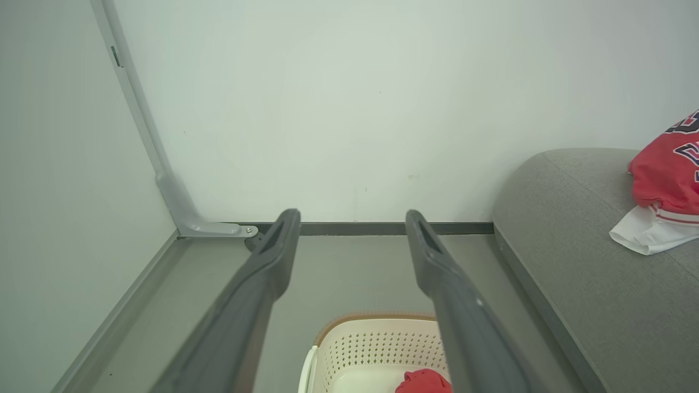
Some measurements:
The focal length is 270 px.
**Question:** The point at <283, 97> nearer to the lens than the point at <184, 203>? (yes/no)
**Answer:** yes

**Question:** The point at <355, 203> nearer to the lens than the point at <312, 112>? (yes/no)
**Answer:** no

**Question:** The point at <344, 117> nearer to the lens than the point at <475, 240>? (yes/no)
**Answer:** yes

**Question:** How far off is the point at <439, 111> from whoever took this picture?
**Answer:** 63.2 cm from the camera.

